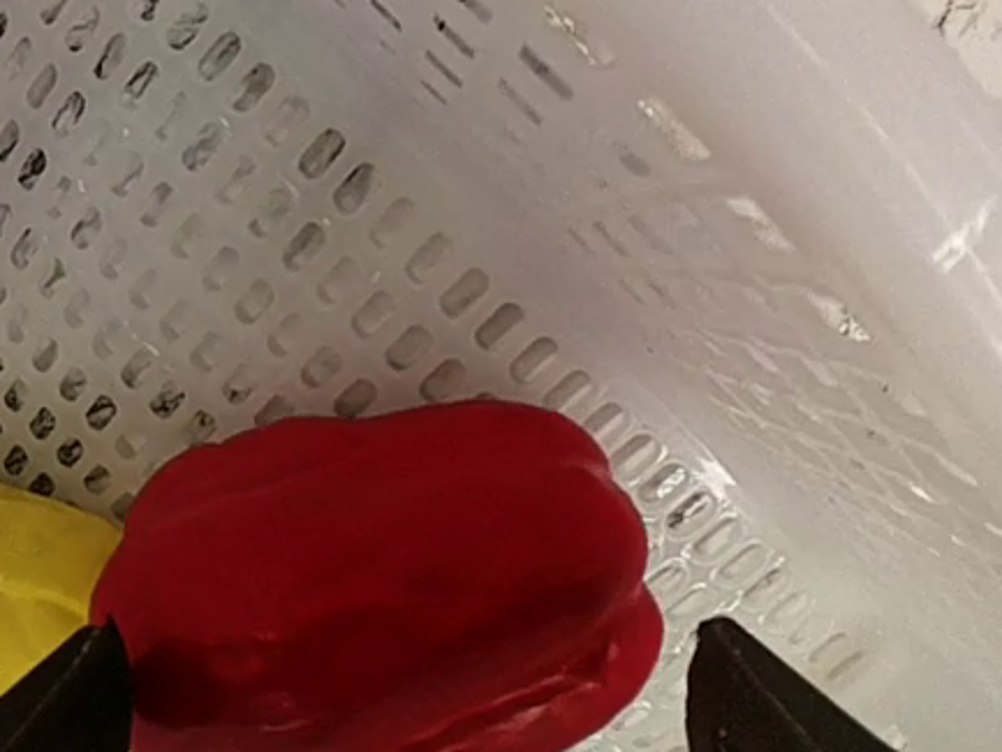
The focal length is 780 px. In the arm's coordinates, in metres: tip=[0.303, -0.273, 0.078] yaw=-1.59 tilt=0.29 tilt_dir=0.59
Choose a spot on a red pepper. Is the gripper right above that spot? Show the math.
Red pepper: at (392, 609)
Spot straight below the gripper: (416, 632)
Gap right in the image: about -0.004 m
Gap up in the image: about 0.003 m
Image right, in the arm's axes = (cos(yaw), sin(yaw)) = (cos(-1.59), sin(-1.59)) = (-0.019, -1.000)
Image up, in the arm's axes = (-sin(yaw), cos(yaw)) = (1.000, -0.019)
Move = gap right * image right + gap up * image up = -0.004 * (-0.019, -1.000) + 0.003 * (1.000, -0.019) = (0.003, 0.004) m
Target = tip + move = (0.303, -0.273) + (0.003, 0.004) = (0.306, -0.269) m
Length of the move = sqrt(0.003^2 + 0.004^2) = 0.005 m
Lined up (within 0.02 m)? 0.005 < 0.02, so yes
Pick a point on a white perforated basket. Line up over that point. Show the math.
White perforated basket: at (156, 75)
Spot straight below the gripper: (416, 632)
Gap right in the image: about -0.063 m
Gap up in the image: about 0.080 m
Image right, in the arm's axes = (cos(yaw), sin(yaw)) = (cos(-1.59), sin(-1.59)) = (-0.019, -1.000)
Image up, in the arm's axes = (-sin(yaw), cos(yaw)) = (1.000, -0.019)
Move = gap right * image right + gap up * image up = -0.063 * (-0.019, -1.000) + 0.080 * (1.000, -0.019) = (0.081, 0.061) m
Target = tip + move = (0.303, -0.273) + (0.081, 0.061) = (0.384, -0.212) m
Length of the move = sqrt(0.081^2 + 0.061^2) = 0.101 m
Lined up to begin with (within 0.02 m)? 0.101 >= 0.02, so no
